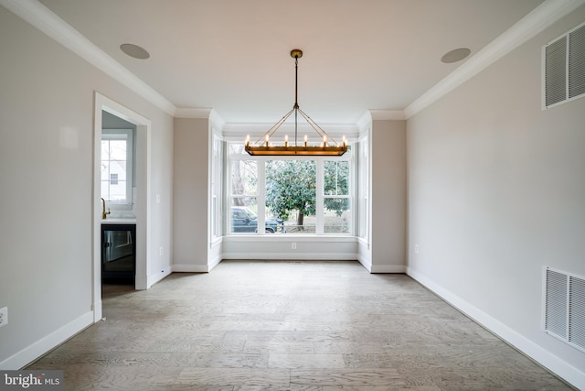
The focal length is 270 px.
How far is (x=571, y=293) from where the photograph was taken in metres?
1.86

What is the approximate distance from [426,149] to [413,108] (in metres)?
0.74

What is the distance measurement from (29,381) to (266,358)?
162cm

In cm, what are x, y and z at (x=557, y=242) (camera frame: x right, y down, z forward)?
(195, 34, 197)

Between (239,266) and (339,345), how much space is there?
2906 mm

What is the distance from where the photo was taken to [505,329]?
241 centimetres

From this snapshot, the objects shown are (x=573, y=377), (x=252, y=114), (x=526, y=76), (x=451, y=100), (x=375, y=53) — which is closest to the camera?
(x=573, y=377)

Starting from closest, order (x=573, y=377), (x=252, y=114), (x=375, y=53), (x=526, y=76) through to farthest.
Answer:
(x=573, y=377) < (x=526, y=76) < (x=375, y=53) < (x=252, y=114)

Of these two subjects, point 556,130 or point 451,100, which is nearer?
point 556,130

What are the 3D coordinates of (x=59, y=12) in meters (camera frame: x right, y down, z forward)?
(-1.81, -1.42, 2.08)

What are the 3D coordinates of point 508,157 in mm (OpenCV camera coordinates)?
(1933, -343, 2395)

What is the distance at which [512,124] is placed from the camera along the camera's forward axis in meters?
2.36

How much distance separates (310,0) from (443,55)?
1.59 metres

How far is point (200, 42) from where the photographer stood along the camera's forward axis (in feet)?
8.18

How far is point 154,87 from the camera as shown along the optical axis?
358 cm

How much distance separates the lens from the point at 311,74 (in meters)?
3.09

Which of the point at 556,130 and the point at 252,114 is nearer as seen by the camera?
the point at 556,130

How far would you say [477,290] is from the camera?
2.80 metres

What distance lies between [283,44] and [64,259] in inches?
108

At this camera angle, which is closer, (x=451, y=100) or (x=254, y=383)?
(x=254, y=383)

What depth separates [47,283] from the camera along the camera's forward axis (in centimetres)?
218

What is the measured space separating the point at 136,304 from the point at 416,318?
3.19 meters

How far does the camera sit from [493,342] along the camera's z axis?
2377 mm
